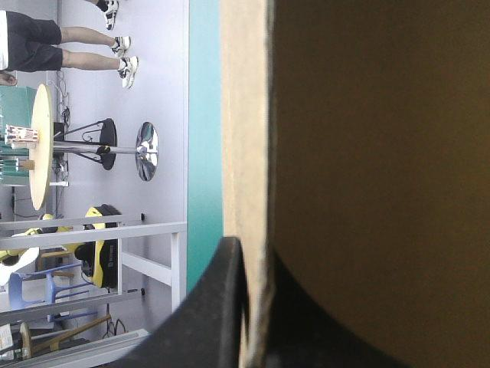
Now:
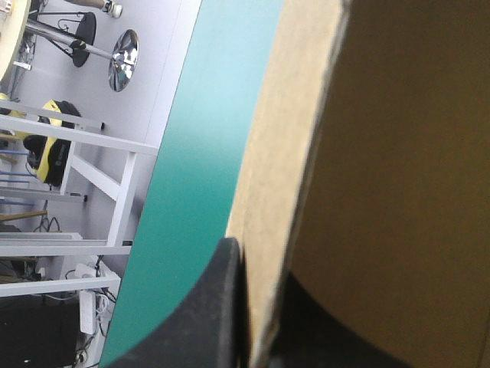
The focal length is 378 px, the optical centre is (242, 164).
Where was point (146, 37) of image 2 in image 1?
[161, 124]
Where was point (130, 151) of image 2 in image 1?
[172, 232]
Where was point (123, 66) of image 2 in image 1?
[148, 156]
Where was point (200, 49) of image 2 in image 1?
[199, 114]
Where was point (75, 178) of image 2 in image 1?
[128, 274]
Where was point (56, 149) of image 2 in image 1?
[105, 252]
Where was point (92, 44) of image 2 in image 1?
[115, 145]
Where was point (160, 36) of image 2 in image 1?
[173, 119]
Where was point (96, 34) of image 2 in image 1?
[118, 136]
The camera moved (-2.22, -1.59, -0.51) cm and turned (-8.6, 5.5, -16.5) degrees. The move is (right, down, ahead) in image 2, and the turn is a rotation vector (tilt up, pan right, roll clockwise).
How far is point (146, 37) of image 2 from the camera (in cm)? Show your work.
Match in image 1: (161, 124)
Lens distortion: small
Without the rotation = (161, 124) rotated by (8.6, -5.5, 16.5) degrees = (143, 36)
Disparity in x = 143 − 146 = -3 px, too small to triangulate
Estimated depth ≈ 290.7 cm
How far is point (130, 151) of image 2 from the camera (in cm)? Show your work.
Match in image 1: (172, 232)
Lens distortion: small
Without the rotation = (172, 232) rotated by (8.6, -5.5, 16.5) degrees = (126, 148)
Disparity in x = 126 − 130 = -4 px, too small to triangulate
Estimated depth ≈ 244.5 cm
